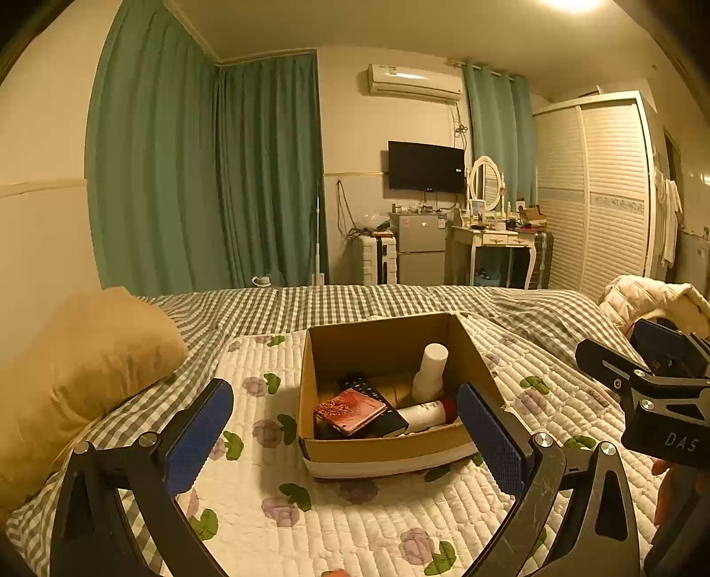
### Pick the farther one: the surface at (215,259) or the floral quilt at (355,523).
the surface at (215,259)

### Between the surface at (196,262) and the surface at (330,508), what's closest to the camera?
the surface at (330,508)

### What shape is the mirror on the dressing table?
The mirror on the dressing table is oval.

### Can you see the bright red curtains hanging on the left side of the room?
The curtains on the left side of the room are teal green, not red.

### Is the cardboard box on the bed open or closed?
The cardboard box is open at the top.

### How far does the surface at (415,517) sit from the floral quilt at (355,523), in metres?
approximately 0.07 metres

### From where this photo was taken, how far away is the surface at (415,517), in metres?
approximately 0.23 metres

